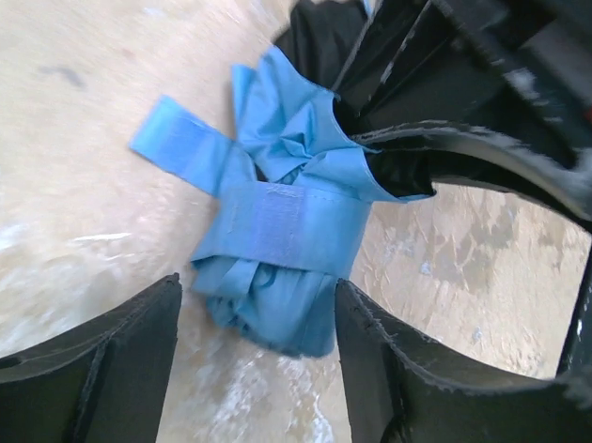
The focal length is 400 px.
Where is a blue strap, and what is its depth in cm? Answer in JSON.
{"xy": [274, 254], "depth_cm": 14.7}
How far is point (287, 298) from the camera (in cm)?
14.9
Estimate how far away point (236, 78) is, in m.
0.201
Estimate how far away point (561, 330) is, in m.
0.269
